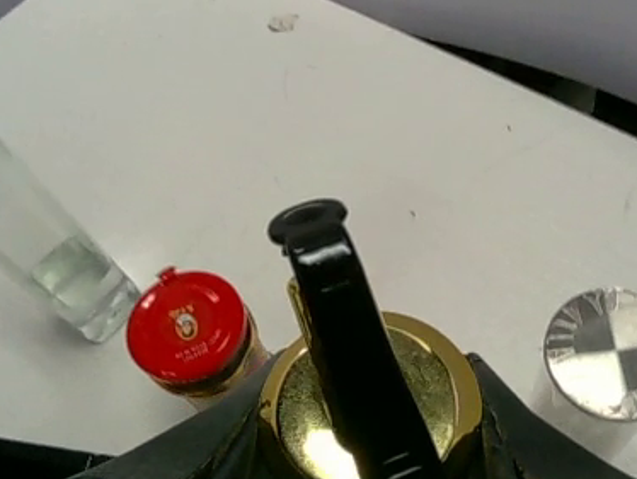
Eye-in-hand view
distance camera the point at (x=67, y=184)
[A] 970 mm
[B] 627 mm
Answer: B
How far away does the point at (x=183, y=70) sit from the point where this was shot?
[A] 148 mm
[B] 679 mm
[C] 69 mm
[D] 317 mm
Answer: B
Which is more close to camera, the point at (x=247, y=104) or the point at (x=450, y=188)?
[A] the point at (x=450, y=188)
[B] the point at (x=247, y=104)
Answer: A
